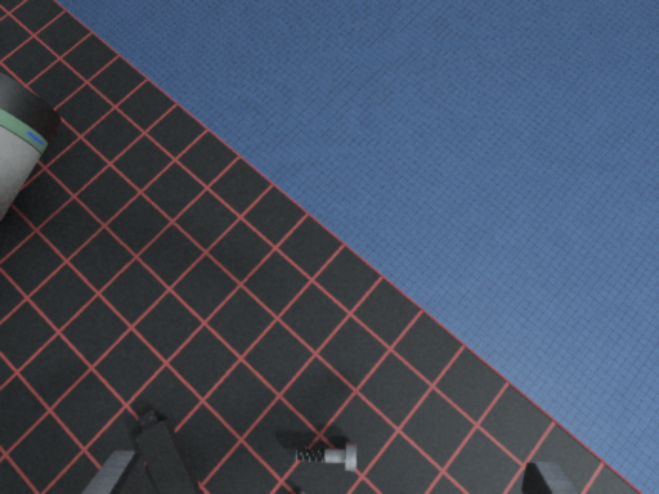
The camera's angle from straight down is 15 deg.
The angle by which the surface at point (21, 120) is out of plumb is 15 deg.
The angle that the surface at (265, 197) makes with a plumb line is 90 deg.
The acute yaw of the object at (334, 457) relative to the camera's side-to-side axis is 2 deg.
